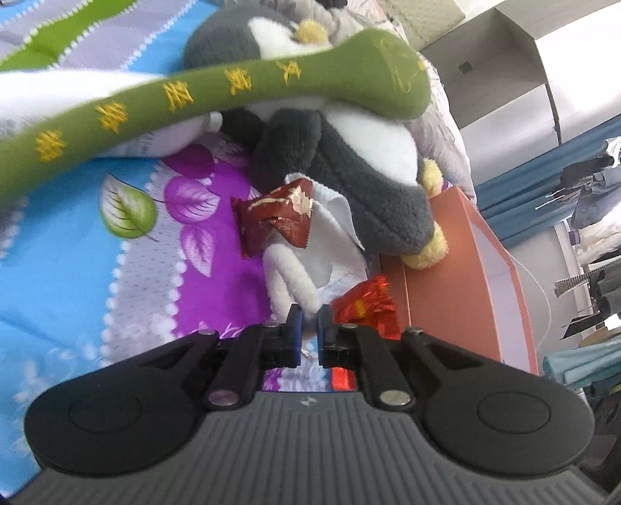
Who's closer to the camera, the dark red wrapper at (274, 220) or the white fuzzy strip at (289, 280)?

the white fuzzy strip

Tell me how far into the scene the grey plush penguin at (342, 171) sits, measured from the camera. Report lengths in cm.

22.3 cm

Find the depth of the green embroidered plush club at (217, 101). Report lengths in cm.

14.8 cm

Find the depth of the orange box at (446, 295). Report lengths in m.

0.266 m

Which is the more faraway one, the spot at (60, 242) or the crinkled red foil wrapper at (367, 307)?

the crinkled red foil wrapper at (367, 307)

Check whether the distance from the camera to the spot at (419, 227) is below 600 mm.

yes

